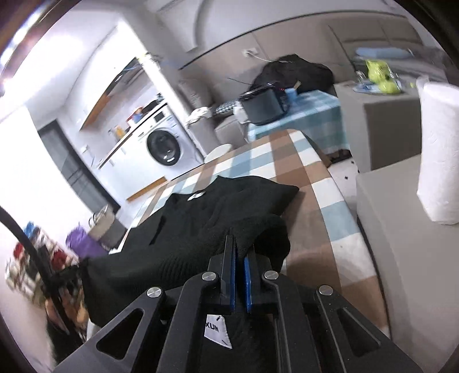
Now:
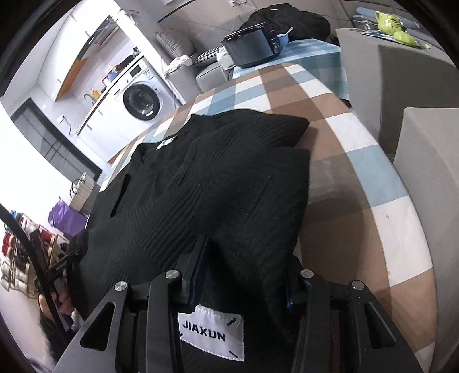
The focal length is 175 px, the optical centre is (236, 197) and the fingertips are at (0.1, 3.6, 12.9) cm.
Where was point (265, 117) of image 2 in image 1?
[270, 185]
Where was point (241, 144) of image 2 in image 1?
[254, 205]
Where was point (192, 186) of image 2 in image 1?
[221, 230]
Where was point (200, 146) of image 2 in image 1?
[226, 203]
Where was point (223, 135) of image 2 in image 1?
[241, 197]
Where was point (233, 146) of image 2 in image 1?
[249, 206]
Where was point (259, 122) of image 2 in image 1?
[265, 189]
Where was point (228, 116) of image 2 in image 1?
[245, 181]
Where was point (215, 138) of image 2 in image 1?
[235, 198]
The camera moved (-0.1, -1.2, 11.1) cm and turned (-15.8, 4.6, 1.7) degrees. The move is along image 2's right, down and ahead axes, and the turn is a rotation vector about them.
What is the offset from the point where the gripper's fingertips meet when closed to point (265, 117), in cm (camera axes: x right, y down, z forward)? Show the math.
Match in image 1: (270, 185)
Lens distortion: too large to triangulate
Estimated depth ≈ 20.0 cm
Right of the camera ≈ 3.5 cm
Down from the camera ≈ -9.9 cm
From the fingertips = (right, down, depth) - fingertips = (3.5, -9.9, 20.0) - (0.1, 3.6, 12.9) = (3.4, -13.5, 7.1) cm
If I closed now, would that point be between the fingertips? no
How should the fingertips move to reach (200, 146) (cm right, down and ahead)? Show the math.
Match in image 1: (226, 203)
Lens distortion: small
Without the rotation = (226, 203) rotated by (15.8, -4.6, -1.7) degrees = (211, 154)
Parallax in x = 211 - 200 = 11 px
Pixels from centre = 211 - 236 = -25 px
Depth = (focal length * move right - pixels from centre * move ahead) / parallax = (175 * (-0.1) - (-25) * 11.1) / 11 = (-17.5 - (-277.5)) / 11 = 260 / 11 = 23.6 cm
Right of the camera ≈ -5.1 cm
Down from the camera ≈ -7.1 cm
From the fingertips = (right, down, depth) - fingertips = (-5.1, -7.1, 23.6) - (0.1, 3.6, 12.9) = (-5.2, -10.7, 10.7) cm
If I closed now, would that point be between the fingertips? no
